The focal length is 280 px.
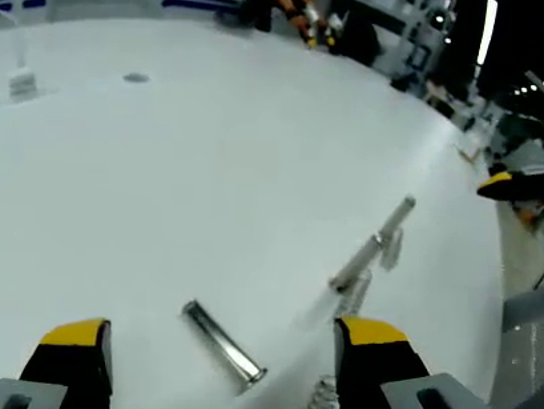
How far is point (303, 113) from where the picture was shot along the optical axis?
17.80 inches

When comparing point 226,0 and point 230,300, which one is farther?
point 226,0

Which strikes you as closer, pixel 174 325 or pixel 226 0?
pixel 174 325

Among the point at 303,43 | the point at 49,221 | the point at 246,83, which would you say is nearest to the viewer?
the point at 49,221

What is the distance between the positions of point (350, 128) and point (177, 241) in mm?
399

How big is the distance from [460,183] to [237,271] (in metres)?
0.601

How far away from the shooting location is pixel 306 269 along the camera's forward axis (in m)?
0.210

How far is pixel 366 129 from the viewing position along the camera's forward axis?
0.517m

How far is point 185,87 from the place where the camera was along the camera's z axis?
1.244 ft

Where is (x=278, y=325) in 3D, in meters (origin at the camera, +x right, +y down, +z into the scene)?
(0.007, 0.076, 0.168)

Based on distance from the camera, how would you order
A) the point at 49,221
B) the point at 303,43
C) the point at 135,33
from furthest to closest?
1. the point at 303,43
2. the point at 135,33
3. the point at 49,221

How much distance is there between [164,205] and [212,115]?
17.4 centimetres

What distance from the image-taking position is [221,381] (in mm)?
129

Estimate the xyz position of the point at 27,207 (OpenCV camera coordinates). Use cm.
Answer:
(-17.3, 0.4, 14.7)

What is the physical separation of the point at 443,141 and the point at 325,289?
2.782 feet

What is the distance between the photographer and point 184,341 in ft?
0.452

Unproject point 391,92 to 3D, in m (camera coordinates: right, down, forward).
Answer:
(0.542, -0.468, 1.090)

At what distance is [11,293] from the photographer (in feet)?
0.343

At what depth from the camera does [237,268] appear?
0.188 m

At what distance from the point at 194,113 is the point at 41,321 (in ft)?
0.933

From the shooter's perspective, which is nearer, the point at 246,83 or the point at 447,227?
the point at 447,227

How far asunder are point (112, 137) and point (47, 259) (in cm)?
14.7

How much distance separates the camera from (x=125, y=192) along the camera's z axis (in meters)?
0.197
